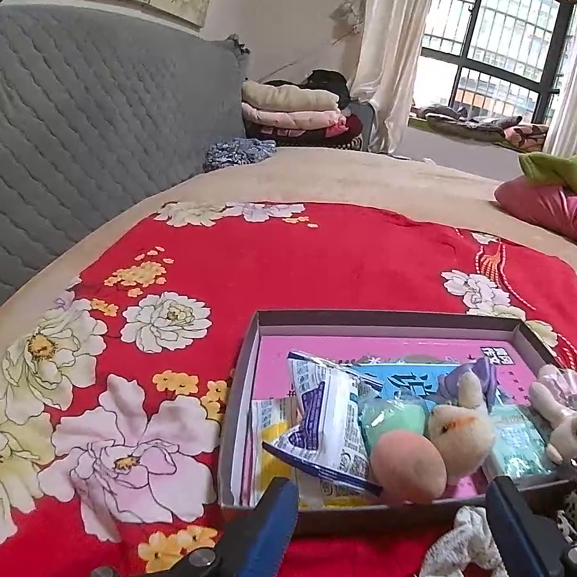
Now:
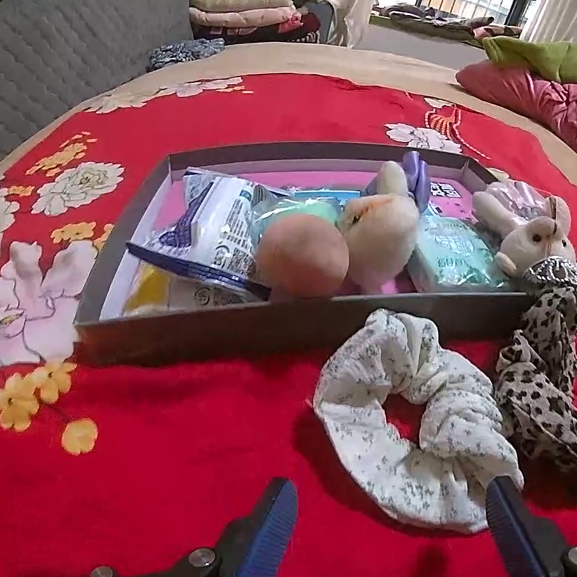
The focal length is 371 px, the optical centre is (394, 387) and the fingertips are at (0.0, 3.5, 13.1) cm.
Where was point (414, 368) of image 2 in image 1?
[487, 547]
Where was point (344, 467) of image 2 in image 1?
out of view
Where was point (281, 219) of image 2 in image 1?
[392, 437]
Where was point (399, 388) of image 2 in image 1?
[475, 559]
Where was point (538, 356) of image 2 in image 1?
[574, 531]
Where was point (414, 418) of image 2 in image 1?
out of view
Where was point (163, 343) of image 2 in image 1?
[299, 528]
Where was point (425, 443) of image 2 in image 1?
out of view
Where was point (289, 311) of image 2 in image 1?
[398, 511]
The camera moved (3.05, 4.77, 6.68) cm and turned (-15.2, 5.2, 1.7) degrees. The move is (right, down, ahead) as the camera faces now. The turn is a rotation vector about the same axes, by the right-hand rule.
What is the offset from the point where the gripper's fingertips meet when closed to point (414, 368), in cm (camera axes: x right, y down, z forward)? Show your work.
Match in image 1: (487, 547)
Lens distortion: too large to triangulate
Estimated depth ≈ 16.5 cm
Right of the camera = (x - centre x) × depth / focal length = (414 - 394) × 16.5 / 371 = 0.9 cm
Down from the camera = (y - centre y) × depth / focal length = (368 - 387) × 16.5 / 371 = -0.8 cm
Offset = (right, down, depth) - fingertips = (0.9, -0.8, 16.5) - (0.0, 3.5, 13.1) = (0.9, -4.3, 3.4) cm
Between the fingers? no
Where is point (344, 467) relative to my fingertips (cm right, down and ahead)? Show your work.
Match in image 1: out of view, so can't triangulate
Estimated depth ≈ 13.9 cm
Right of the camera = (x - centre x) × depth / focal length = (344 - 394) × 13.9 / 371 = -1.9 cm
Down from the camera = (y - centre y) × depth / focal length = (467 - 387) × 13.9 / 371 = 3.0 cm
Offset = (right, down, depth) - fingertips = (-1.9, 3.0, 13.9) - (0.0, 3.5, 13.1) = (-1.9, -0.5, 0.8) cm
Between the fingers? maybe
